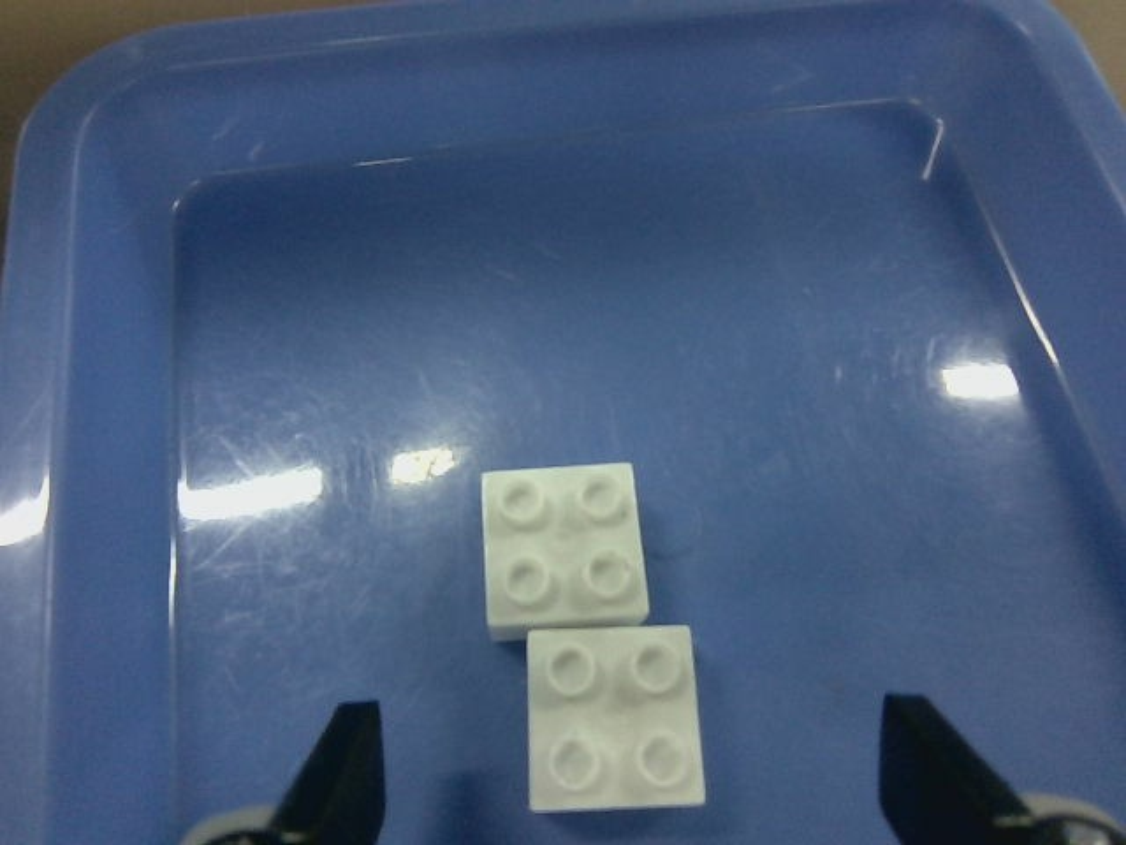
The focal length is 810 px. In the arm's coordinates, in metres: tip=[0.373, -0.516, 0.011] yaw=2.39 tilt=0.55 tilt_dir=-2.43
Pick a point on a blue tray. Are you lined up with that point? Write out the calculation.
Blue tray: pixel (787, 256)
Spot straight below the gripper: (628, 722)
Offset right in the picture ≈ 0.048 m
Offset up in the picture ≈ 0.117 m
Picture right, in the arm's axes = (cos(yaw), sin(yaw)) = (cos(2.39), sin(2.39)) = (-0.731, 0.683)
Picture up, in the arm's axes = (-sin(yaw), cos(yaw)) = (-0.683, -0.731)
Move = offset right × picture right + offset up × picture up = 0.048 × (-0.731, 0.683) + 0.117 × (-0.683, -0.731) = (-0.115, -0.053) m
Goal = tip + move = (0.373, -0.516) + (-0.115, -0.053) = (0.258, -0.569) m
Distance to move = √((-0.115)² + (-0.053)²) = 0.127 m
Lined up (within 0.02 m)? 0.127 ≥ 0.02, so no
